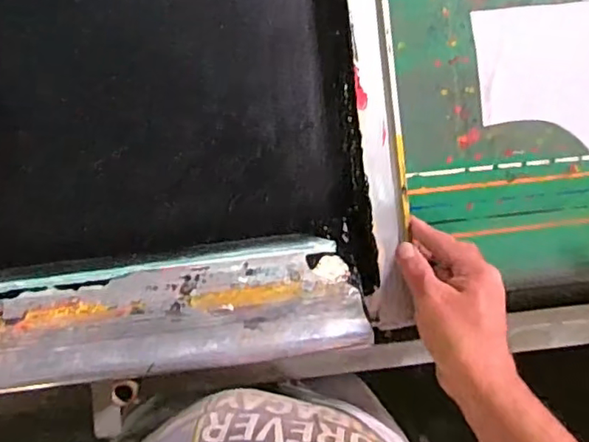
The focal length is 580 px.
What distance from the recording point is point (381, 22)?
545 mm

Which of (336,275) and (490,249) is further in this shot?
(490,249)

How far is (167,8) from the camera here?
21.94 inches

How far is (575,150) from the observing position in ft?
2.02

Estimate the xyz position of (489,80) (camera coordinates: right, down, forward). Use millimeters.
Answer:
(191, -142, 591)

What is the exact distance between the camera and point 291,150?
0.57 metres

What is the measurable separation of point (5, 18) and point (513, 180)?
52.6 cm

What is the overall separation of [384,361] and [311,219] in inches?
6.31

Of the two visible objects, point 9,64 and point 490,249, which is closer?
point 9,64

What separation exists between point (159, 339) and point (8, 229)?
0.634ft

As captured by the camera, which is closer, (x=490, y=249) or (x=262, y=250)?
(x=262, y=250)

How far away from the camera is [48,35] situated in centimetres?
54.6

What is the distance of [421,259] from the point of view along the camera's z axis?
0.51 metres

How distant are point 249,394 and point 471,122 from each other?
0.33m

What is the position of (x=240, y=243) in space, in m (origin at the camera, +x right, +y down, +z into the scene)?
(-0.053, 0.019, 0.551)

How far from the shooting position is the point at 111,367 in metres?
0.49

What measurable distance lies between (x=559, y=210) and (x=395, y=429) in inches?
12.58

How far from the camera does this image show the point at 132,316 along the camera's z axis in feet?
1.65

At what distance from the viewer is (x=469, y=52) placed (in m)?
0.59

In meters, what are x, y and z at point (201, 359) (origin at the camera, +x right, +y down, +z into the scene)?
(-0.079, 0.114, 0.497)

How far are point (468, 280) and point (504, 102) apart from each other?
0.21 metres
